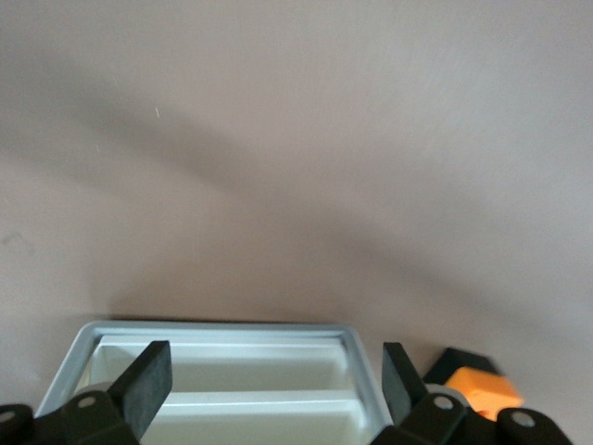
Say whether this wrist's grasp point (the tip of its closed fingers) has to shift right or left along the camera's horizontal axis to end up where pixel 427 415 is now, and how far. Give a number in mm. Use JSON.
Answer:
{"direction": "right", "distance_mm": 46}

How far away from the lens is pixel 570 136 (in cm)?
32.6

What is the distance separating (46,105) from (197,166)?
119 millimetres

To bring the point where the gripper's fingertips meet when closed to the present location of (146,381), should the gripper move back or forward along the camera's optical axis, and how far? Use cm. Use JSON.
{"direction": "back", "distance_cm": 3.8}

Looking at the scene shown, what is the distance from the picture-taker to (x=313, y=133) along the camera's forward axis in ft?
0.991

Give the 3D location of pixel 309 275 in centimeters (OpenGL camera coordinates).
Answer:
(1.0, -5.1, -37.2)

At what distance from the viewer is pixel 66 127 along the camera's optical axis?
27.9 centimetres

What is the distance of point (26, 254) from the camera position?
0.328 metres

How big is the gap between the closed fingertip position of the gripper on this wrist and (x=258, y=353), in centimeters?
23.7

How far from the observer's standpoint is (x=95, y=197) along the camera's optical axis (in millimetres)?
309

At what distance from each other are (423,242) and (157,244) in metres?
0.262

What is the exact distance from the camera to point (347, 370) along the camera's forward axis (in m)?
0.378

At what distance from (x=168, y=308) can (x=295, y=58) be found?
0.890 ft

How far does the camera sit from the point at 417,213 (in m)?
0.349

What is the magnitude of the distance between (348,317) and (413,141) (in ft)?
0.670

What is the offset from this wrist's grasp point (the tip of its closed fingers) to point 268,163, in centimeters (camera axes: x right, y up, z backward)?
(-1.7, 11.6, -14.6)

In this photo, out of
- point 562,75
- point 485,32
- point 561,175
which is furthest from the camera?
point 561,175

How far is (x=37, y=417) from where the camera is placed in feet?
0.345

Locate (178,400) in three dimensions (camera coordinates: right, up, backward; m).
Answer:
(-0.104, -0.148, -0.305)

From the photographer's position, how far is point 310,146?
307 mm

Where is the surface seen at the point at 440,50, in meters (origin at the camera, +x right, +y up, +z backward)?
(0.111, 0.138, -0.280)

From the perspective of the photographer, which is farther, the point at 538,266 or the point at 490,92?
the point at 538,266

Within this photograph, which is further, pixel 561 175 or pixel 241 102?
pixel 561 175

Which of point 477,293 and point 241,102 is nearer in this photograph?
point 241,102

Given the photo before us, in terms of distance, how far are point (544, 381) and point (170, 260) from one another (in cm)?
52.6

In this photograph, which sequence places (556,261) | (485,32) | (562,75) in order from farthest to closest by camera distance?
1. (556,261)
2. (562,75)
3. (485,32)

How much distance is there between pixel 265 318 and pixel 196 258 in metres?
0.104
